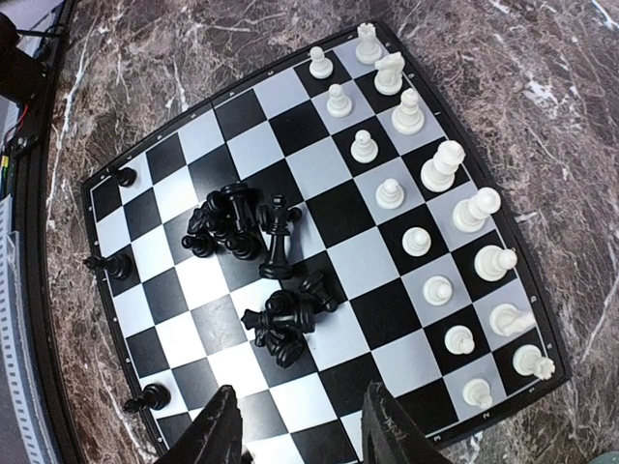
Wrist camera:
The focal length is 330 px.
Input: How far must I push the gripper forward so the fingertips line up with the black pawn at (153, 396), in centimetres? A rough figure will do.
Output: 6 centimetres from the fingertips.
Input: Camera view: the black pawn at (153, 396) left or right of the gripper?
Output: Left, I think.
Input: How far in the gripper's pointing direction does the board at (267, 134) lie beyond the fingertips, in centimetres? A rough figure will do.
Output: Around 15 centimetres to go.
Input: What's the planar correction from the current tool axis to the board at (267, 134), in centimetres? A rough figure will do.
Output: Shift 2 centimetres left and 5 centimetres up.
